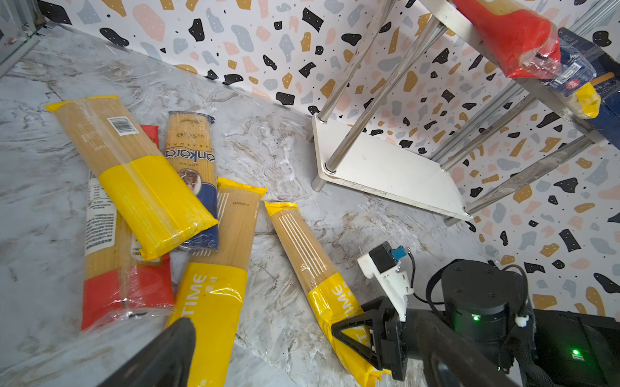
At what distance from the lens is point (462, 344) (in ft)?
0.237

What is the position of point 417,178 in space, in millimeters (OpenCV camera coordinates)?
(296, -36, 625)

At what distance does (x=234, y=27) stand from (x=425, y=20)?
0.464 m

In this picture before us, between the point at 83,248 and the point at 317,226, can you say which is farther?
the point at 317,226

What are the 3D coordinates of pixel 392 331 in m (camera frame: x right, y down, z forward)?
(0.098, 0.155, 0.265)

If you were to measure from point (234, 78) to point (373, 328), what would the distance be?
61.7 cm

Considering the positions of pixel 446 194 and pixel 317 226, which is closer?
pixel 317 226

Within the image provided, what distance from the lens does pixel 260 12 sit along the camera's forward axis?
0.508 m

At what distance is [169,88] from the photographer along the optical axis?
0.482 metres

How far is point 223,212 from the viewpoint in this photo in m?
0.352

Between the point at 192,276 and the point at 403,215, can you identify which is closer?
the point at 192,276

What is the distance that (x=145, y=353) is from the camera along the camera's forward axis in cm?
6.9

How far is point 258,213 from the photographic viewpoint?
0.410 metres

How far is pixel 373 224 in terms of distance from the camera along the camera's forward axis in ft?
1.757

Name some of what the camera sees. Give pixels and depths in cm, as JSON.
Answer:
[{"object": "red-ended packet", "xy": [126, 293], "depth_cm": 23.7}]

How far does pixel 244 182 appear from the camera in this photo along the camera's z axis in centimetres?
43.4

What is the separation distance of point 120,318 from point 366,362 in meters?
0.310

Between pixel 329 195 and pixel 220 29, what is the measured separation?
0.430 metres
